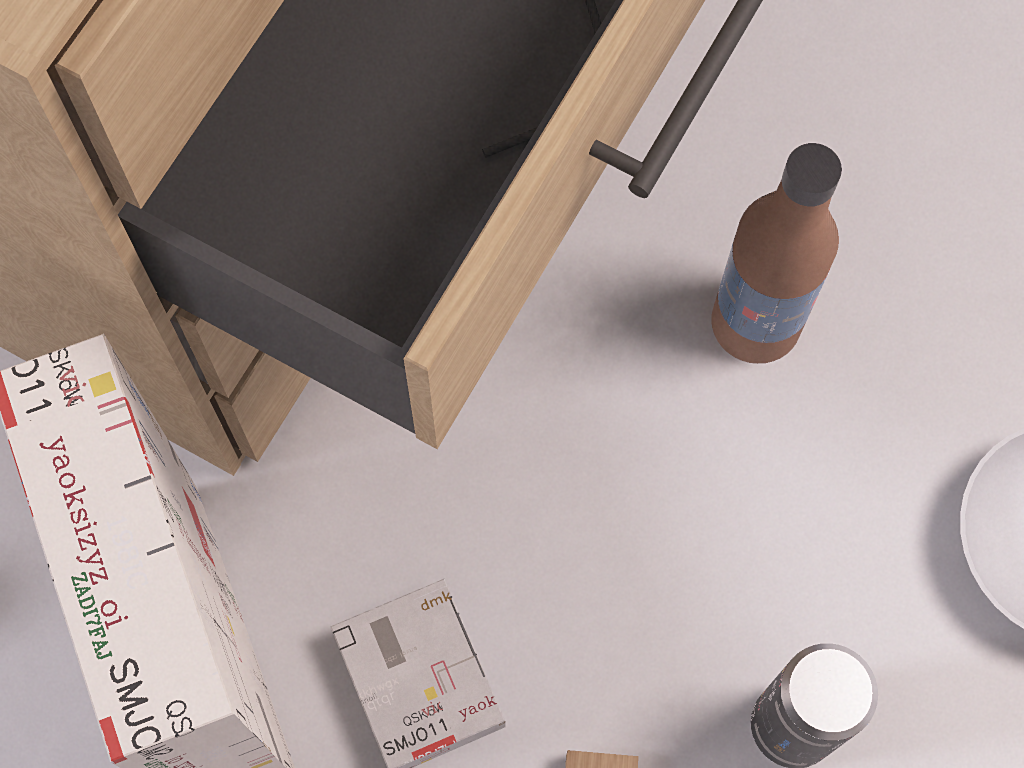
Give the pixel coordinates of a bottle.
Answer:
[779,260]

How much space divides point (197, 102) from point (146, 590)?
23.0cm

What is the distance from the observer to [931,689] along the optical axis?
1.102 meters

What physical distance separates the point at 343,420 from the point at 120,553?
33.2cm

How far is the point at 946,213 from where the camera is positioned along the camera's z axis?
47.51 inches

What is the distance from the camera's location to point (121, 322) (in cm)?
92.1

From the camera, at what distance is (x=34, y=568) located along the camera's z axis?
3.690 ft

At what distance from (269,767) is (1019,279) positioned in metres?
0.587

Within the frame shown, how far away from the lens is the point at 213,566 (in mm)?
1030

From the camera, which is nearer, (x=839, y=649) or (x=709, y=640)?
(x=839, y=649)

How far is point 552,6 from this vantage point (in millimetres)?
950

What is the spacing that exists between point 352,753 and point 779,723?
0.265 metres

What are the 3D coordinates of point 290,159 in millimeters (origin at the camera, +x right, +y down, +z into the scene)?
(-114, -116, 920)

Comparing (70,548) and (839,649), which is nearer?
(70,548)

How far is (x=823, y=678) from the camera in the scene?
0.970 m

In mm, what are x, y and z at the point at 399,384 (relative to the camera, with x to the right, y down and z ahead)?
(-51, 0, 811)

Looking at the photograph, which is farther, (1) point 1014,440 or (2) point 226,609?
(1) point 1014,440

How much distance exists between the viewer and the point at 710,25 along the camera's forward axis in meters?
1.253
